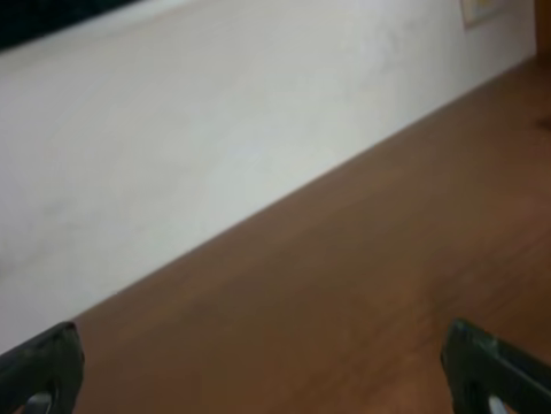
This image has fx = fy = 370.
Tell me the distance from the viewpoint to the pale wall at 185,151. Reply in plain English.

The pale wall at 185,151 lies at roughly 612 millimeters from the camera.

Hey, which is nearer the camera, point 242,361 or point 474,179? Reply in plain English.

From the camera's viewpoint, the closer of point 242,361 and point 474,179 is point 242,361.

Say the depth of point 462,51. Reply in plain English.

The estimated depth of point 462,51 from the camera is 814 millimeters.

Depth estimate for point 512,274, please. Reply in plain English.

Along the camera's viewing axis, point 512,274 is 355 millimeters out.

Which of these is closer to the viewer: point 350,309 or point 222,148? Reply in plain English.

Between point 350,309 and point 222,148, the one closer to the camera is point 350,309.

